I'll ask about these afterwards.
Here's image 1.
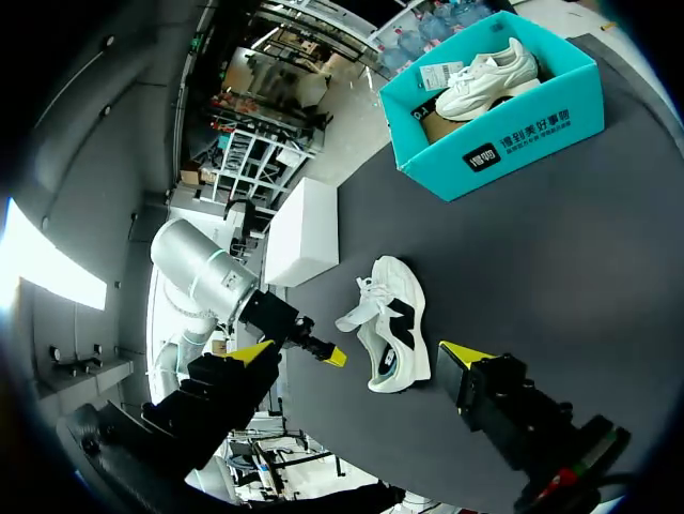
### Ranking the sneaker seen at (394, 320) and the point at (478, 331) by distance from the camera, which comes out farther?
The sneaker seen at (394, 320).

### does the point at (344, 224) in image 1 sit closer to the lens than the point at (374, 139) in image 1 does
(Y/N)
Y.

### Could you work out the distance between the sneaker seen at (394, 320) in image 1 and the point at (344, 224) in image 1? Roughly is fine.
~422 millimetres.

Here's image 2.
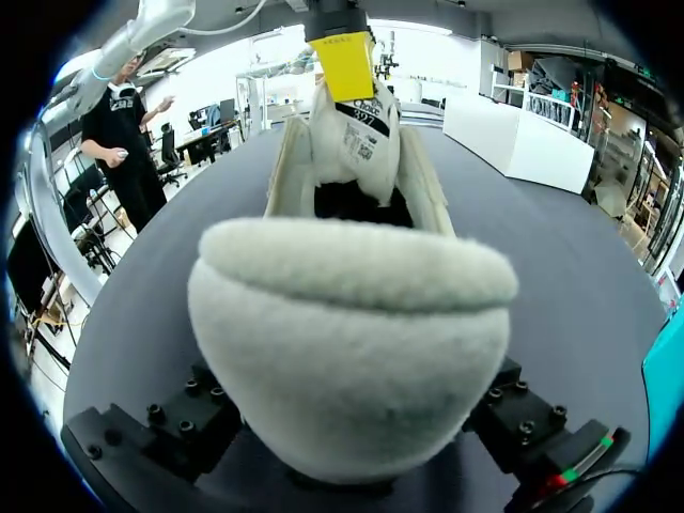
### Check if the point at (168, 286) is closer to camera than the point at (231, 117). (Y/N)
Y.

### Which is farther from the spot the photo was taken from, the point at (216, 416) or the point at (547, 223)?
The point at (547, 223).

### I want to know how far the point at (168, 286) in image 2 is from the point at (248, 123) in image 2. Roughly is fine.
~2088 millimetres.

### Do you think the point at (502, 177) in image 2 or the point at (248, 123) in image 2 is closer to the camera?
The point at (502, 177) in image 2.

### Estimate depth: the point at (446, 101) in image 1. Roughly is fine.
~379 millimetres.

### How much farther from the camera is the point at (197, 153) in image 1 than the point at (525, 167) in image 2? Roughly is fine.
2186 millimetres.

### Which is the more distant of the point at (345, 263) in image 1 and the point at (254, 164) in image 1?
The point at (254, 164) in image 1.

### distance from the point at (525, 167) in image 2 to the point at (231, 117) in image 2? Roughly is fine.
~2395 millimetres.

